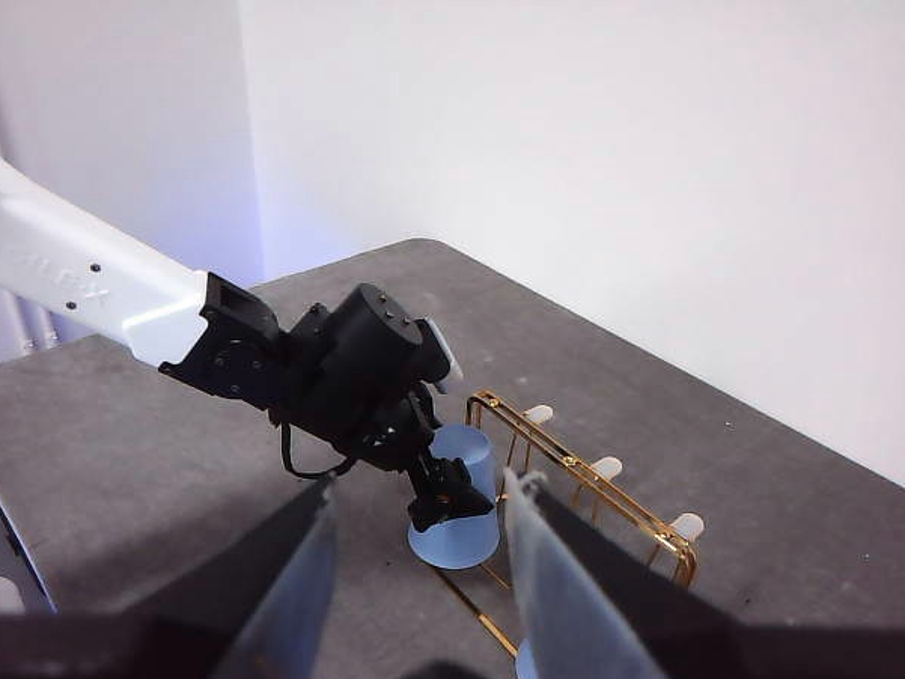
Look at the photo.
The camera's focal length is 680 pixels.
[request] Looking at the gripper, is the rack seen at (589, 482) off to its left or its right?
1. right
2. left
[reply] 1
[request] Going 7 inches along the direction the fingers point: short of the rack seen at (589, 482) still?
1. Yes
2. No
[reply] 1
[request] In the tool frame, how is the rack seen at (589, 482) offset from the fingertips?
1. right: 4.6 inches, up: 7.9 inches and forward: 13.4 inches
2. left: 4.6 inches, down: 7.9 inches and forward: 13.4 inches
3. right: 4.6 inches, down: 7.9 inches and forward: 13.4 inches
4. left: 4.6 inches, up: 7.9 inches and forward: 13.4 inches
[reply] 3
